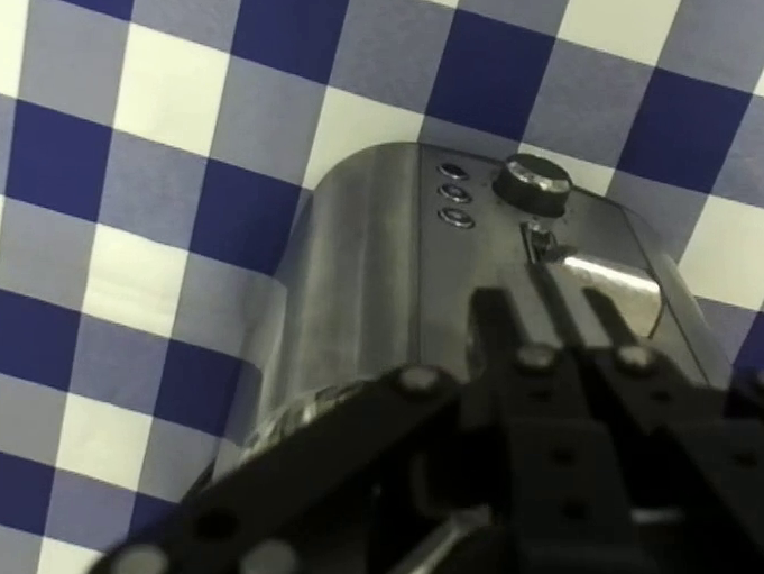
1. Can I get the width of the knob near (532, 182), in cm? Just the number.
2.4
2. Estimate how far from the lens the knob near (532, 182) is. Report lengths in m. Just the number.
0.274
